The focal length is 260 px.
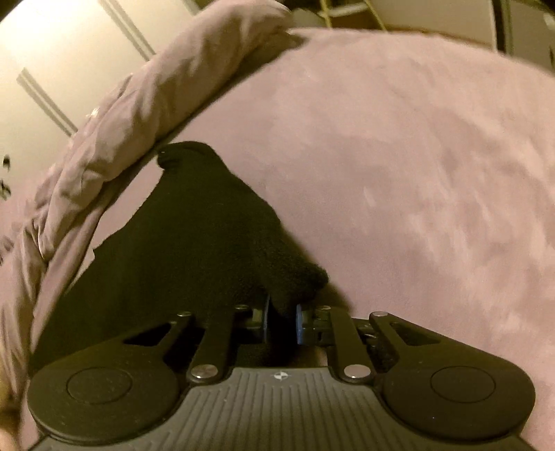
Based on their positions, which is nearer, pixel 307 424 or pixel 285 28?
pixel 307 424

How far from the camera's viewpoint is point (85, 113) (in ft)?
4.261

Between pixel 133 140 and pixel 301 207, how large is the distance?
38.9 cm

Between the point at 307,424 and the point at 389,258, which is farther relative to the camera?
the point at 389,258

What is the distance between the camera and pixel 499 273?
0.341 ft

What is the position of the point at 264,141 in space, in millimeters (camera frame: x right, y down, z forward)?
(-20, -104, 268)

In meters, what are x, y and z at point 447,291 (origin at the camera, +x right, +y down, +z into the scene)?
(0.087, 0.029, 0.115)

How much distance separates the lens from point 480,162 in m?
0.141

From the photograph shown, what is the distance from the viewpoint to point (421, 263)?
131 mm

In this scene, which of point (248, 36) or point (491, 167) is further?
point (248, 36)

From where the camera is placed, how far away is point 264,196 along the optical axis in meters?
0.219

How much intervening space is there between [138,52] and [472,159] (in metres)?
2.011

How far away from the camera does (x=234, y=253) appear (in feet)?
0.503

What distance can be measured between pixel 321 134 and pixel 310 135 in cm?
1.1

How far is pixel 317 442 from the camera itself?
0.036 m

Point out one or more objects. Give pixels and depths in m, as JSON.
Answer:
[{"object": "sweater", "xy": [208, 250], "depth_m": 0.160}]

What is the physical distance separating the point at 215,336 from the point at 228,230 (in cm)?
9.4

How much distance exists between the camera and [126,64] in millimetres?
1263
